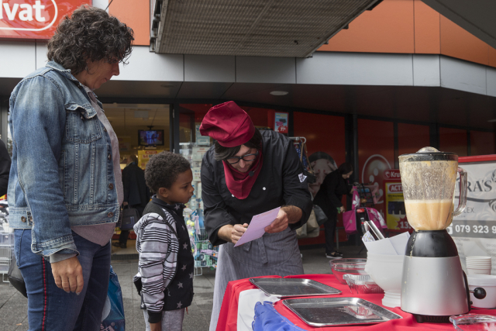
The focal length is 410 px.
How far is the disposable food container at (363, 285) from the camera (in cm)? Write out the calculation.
Endpoints: (343, 275), (383, 292)
True size ≈ 15.7 cm
Apparent size = √((383 - 343)² + (292 - 275)²) = 43 px
Distance = focal length × true size / apparent size = 410 × 15.7 / 43 = 149.7 cm
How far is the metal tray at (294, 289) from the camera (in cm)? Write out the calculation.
Endpoints: (249, 279), (341, 292)
True size ≈ 35.7 cm
Apparent size = √((341 - 249)² + (292 - 279)²) = 93 px
Distance = focal length × true size / apparent size = 410 × 35.7 / 93 = 157.4 cm
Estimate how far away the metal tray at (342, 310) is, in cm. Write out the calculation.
Endpoints: (283, 300), (401, 317)
True size ≈ 36.1 cm
Apparent size = √((401 - 283)² + (317 - 300)²) = 119 px
Distance = focal length × true size / apparent size = 410 × 36.1 / 119 = 124.4 cm
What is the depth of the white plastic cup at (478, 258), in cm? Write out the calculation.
Endpoints: (465, 258), (491, 258)
True size ≈ 9.7 cm
Apparent size = 491 - 465 = 26 px
Distance = focal length × true size / apparent size = 410 × 9.7 / 26 = 153.0 cm
